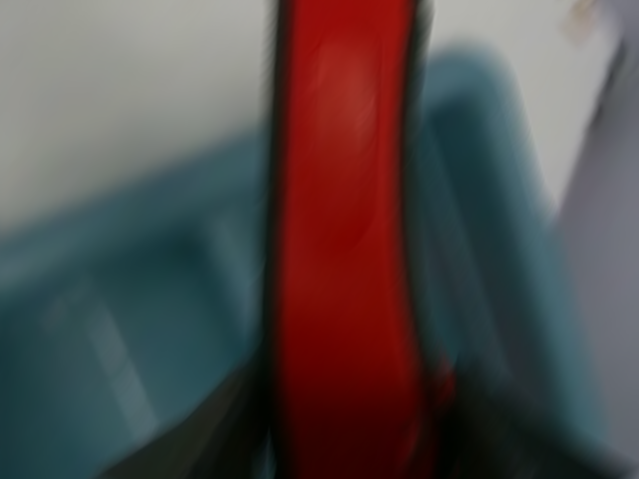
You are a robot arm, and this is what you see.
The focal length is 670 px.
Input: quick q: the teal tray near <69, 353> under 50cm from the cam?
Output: yes
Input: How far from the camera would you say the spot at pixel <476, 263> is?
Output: 33.1cm
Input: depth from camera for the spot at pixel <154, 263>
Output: 26.7cm
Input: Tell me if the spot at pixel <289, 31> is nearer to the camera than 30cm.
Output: yes
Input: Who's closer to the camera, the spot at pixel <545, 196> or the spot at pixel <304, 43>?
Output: the spot at pixel <304, 43>
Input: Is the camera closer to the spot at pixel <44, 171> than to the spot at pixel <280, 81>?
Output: no
